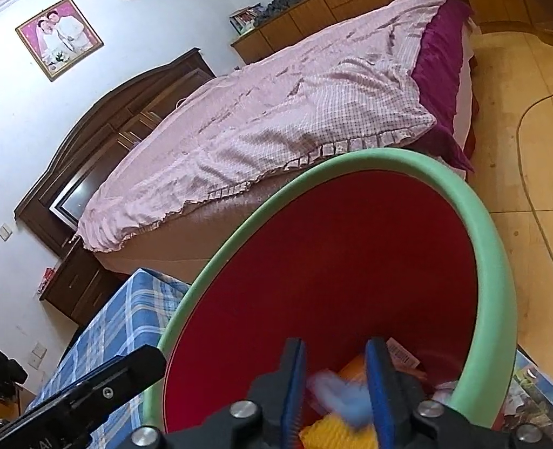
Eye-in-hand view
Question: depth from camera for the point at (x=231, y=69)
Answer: 125.3in

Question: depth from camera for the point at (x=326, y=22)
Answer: 100.1in

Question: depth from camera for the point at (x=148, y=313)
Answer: 14.2in

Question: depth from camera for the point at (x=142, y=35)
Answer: 97.2in

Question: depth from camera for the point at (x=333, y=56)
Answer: 39.0in

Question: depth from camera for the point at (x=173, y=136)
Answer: 74.5in

